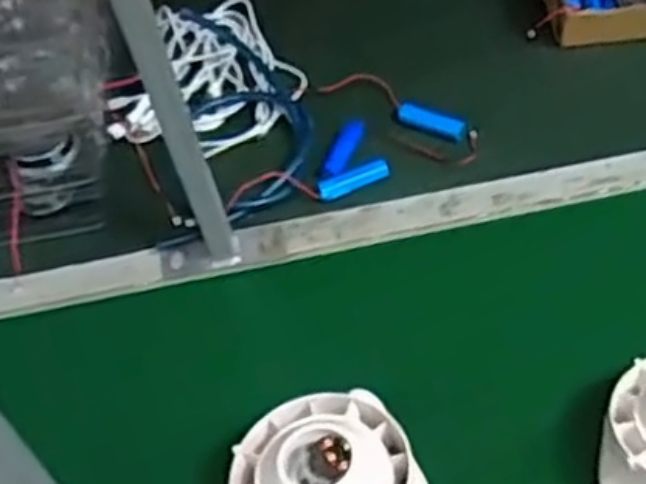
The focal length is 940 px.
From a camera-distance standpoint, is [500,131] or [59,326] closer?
[59,326]

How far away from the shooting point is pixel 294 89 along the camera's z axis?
3.168ft

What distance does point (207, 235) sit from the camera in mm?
808

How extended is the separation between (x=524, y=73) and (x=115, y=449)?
0.546 metres

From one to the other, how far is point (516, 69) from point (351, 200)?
25.4 centimetres

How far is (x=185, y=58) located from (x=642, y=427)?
599 millimetres

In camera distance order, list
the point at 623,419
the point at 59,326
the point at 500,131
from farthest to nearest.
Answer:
the point at 500,131 > the point at 59,326 > the point at 623,419

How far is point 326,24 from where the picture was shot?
103.0 centimetres

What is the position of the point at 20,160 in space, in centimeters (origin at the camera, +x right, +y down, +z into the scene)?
(-25.1, -6.7, 84.6)

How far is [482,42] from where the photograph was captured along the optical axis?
98.3 cm

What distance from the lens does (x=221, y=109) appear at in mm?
954

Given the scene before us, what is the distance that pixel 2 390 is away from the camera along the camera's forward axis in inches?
31.16

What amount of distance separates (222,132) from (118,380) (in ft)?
0.841

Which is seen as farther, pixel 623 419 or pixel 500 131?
pixel 500 131

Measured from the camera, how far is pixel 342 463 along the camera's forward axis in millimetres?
636

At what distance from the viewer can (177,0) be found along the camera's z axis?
105.1 cm

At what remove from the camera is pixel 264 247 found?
0.853 metres

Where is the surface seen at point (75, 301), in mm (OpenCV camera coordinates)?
(-204, 51, 820)

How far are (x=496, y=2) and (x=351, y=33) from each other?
6.24 inches

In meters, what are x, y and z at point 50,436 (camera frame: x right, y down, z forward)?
(-0.223, 0.162, 0.807)

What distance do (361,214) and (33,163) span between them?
0.922ft

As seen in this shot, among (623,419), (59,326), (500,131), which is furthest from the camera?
(500,131)
